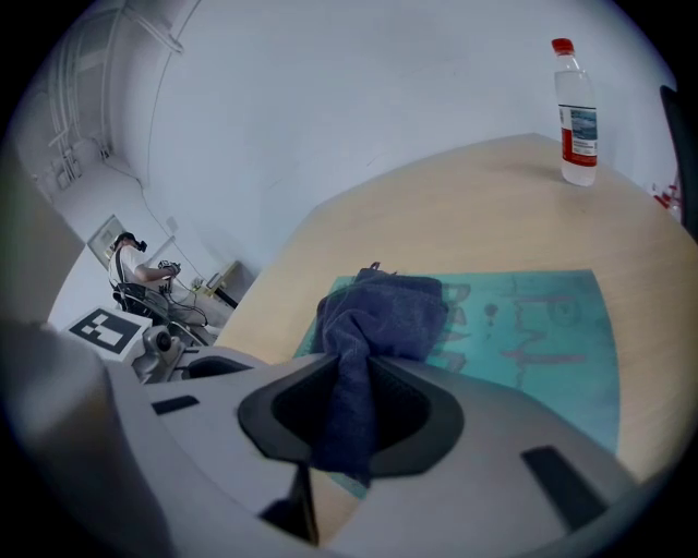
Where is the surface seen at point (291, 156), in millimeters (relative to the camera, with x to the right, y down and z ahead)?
(-275, -552, 648)

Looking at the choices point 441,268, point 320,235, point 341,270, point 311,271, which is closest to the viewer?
point 441,268

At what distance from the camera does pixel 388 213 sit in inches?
13.67

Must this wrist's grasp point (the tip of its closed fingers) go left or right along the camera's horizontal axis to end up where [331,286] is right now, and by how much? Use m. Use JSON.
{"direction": "left", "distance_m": 0.027}

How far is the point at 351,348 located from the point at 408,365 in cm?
3.7

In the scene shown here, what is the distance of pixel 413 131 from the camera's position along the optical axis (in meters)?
0.46

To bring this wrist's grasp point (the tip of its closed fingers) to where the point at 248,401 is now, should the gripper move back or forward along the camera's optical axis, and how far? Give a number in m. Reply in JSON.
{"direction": "back", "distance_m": 0.059}

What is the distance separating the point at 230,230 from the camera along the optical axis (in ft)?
3.86

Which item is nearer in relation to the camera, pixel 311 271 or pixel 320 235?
pixel 311 271

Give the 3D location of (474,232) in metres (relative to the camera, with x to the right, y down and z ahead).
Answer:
(0.170, -0.057, 0.190)

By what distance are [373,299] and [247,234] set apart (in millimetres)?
1371

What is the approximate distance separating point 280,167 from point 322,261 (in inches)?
26.57

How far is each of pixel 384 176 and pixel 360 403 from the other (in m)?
0.68

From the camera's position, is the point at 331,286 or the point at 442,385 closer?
the point at 442,385

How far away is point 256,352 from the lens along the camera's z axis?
0.26 metres

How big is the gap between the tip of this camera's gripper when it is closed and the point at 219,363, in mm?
127

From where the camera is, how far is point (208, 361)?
0.12m

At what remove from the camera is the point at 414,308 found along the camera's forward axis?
0.12m

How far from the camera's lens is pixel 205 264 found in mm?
1765

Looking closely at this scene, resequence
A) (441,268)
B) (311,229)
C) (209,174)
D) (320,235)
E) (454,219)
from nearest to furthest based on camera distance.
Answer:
(441,268) → (454,219) → (320,235) → (311,229) → (209,174)

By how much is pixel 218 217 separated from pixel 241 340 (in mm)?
1299

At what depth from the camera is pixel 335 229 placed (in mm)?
443

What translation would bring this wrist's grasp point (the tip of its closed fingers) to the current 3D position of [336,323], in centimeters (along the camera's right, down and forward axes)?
(-0.3, -1.8, 0.8)

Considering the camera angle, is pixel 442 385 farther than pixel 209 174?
No

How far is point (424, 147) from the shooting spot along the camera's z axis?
0.50 m

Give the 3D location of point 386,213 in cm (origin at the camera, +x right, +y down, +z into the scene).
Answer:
(8.1, -13.9, 35.4)

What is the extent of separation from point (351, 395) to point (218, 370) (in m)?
0.14
